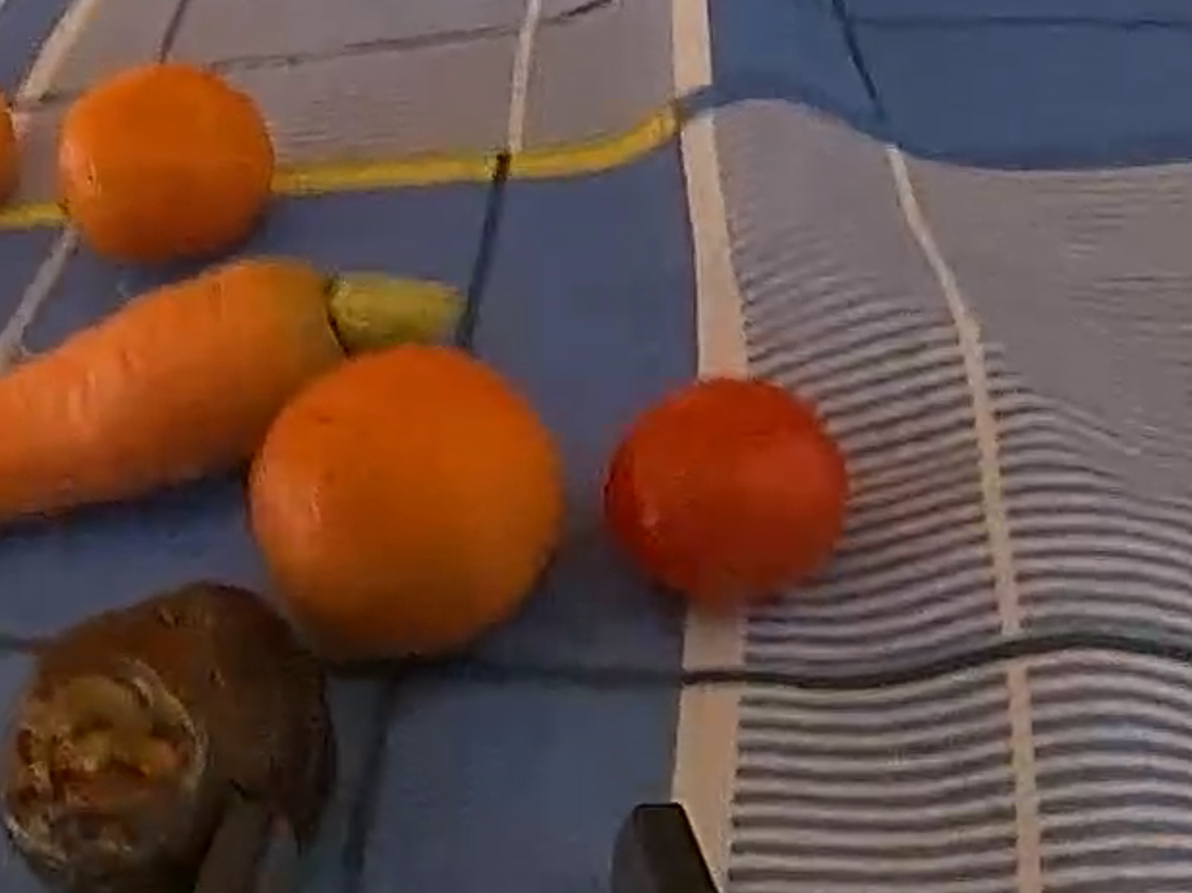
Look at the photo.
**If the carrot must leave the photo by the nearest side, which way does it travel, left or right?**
Left.

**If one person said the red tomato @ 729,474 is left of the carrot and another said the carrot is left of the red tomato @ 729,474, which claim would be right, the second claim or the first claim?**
The second claim.

